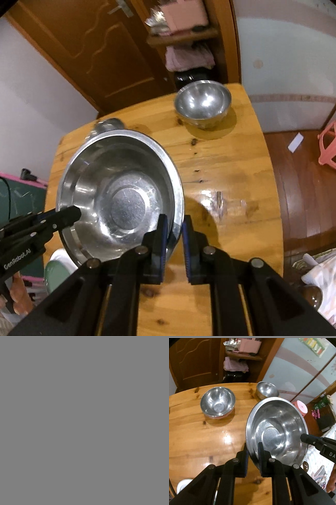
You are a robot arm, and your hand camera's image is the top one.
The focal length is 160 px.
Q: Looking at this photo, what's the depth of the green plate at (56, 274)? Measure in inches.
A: 11.0in
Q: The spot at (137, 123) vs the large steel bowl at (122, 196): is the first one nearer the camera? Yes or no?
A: No
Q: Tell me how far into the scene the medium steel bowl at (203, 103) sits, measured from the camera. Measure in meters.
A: 0.298m
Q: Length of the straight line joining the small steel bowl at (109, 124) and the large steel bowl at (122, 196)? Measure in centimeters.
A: 20.8cm
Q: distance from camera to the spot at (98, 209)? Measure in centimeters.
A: 18.3cm
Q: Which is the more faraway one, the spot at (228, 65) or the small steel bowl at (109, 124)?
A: The spot at (228, 65)
